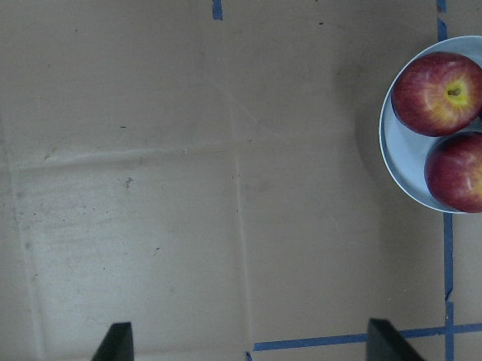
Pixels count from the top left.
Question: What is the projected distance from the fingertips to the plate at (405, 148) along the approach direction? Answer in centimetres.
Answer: 26.2

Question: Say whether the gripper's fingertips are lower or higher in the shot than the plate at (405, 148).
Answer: lower

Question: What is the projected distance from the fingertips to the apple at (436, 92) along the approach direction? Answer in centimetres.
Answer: 19.8

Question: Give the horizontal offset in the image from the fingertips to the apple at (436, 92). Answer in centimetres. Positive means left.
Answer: -18.1

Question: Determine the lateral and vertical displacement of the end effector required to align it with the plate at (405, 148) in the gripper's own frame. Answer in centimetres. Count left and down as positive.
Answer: -18.5, -7.9

